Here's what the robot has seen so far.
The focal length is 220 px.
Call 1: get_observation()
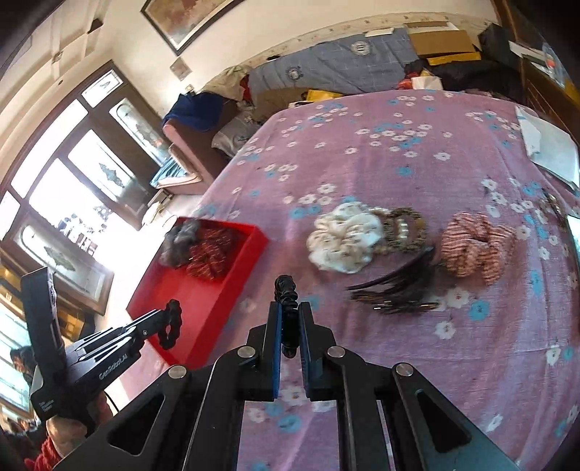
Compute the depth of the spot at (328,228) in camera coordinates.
0.261 metres
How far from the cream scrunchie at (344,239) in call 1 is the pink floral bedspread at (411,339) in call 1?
0.128 metres
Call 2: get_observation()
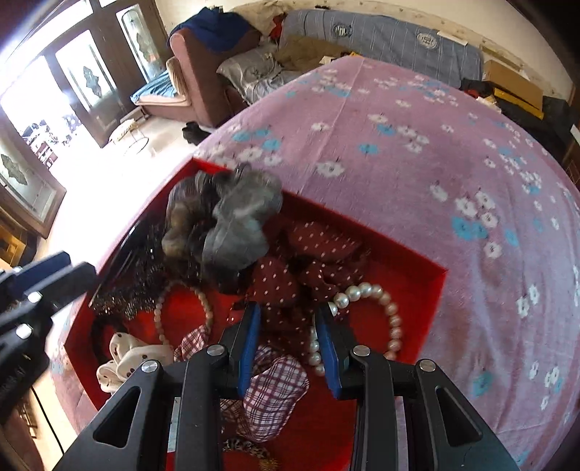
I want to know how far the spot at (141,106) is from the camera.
1.924 metres
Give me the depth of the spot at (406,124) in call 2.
0.237 metres
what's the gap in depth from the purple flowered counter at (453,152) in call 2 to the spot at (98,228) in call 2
1.115 metres
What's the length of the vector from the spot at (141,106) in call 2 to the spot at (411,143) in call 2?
3.125 metres
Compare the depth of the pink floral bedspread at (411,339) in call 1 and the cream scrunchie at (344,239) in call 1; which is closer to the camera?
the pink floral bedspread
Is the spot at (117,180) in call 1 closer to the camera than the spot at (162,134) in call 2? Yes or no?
no
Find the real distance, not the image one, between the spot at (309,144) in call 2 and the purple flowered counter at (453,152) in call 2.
0.193 metres
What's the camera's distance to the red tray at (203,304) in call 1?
0.319 metres
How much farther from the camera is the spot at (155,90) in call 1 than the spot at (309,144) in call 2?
2.047 metres
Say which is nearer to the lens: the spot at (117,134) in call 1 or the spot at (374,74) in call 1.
the spot at (374,74) in call 1
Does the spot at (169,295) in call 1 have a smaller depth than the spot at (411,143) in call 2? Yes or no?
no
